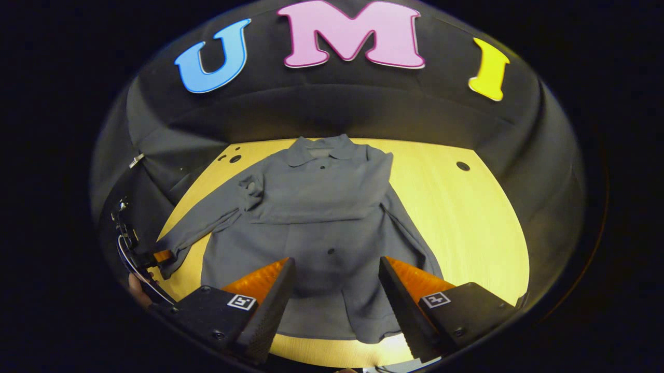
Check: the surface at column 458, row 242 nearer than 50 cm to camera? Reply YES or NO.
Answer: YES
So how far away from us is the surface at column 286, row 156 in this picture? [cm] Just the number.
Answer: 51.9
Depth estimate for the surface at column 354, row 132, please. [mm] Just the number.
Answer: 552
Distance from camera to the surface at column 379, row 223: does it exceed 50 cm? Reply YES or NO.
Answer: NO
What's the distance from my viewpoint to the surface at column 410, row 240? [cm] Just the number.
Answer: 28.7
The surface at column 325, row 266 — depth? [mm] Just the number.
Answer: 263
